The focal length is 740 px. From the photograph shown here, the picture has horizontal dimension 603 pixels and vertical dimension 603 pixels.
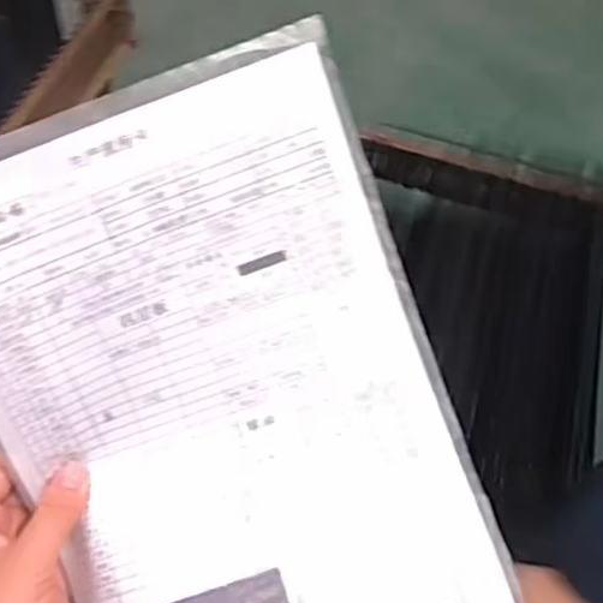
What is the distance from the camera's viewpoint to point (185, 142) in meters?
0.338

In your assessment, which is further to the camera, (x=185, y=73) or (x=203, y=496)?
(x=203, y=496)

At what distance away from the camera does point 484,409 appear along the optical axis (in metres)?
0.829

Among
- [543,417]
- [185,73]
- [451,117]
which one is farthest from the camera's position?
[451,117]

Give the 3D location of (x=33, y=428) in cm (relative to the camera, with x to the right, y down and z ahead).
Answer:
(-13.3, 6.2, 36.4)

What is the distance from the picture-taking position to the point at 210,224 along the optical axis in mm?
354

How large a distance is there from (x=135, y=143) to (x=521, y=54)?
1432 mm

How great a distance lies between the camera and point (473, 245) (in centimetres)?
93.2

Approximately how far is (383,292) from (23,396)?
18.3 cm

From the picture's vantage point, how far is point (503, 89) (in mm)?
1498

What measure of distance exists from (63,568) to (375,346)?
193 millimetres

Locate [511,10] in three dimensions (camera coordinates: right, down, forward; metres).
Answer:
(0.466, -0.652, 1.654)

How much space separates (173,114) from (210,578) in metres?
0.223

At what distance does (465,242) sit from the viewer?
945 mm

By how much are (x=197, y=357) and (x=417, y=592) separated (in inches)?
5.86

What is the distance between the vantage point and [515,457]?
807 mm

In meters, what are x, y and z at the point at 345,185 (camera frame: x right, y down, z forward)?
(0.021, -0.056, 0.358)

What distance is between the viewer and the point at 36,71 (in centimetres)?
68.3

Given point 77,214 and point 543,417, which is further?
point 543,417

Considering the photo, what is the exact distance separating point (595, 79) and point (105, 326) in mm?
1430

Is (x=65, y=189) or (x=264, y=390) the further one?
(x=264, y=390)

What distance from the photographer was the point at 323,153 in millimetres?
352

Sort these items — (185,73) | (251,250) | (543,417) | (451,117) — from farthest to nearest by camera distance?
(451,117) > (543,417) > (251,250) > (185,73)
